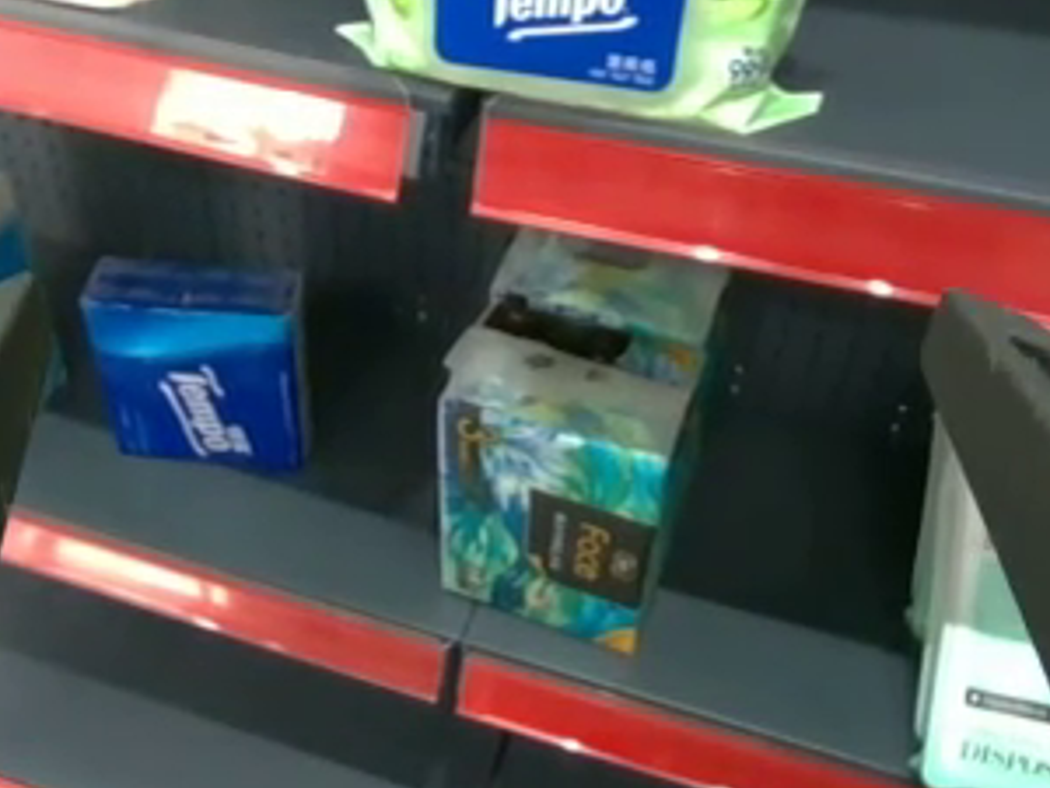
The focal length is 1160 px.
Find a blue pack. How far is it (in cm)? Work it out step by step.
Location: (194, 327)
Edges: (95, 357), (304, 374)
Size in the image = sqrt((304 - 95)^2 + (374 - 357)^2) = 210 px
Physical size ≈ 14.8 cm
Distance = focal length * physical size / size in the image = 1160 * 14.8 / 210 = 81.8 cm
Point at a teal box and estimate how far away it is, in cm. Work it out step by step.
Location: (561, 429)
Edges: (442, 455), (666, 523)
Size in the image = sqrt((666 - 442)^2 + (523 - 455)^2) = 234 px
Physical size ≈ 13.3 cm
Distance = focal length * physical size / size in the image = 1160 * 13.3 / 234 = 65.9 cm
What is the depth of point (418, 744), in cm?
110.6
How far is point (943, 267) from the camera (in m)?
0.426
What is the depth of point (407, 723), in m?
1.122
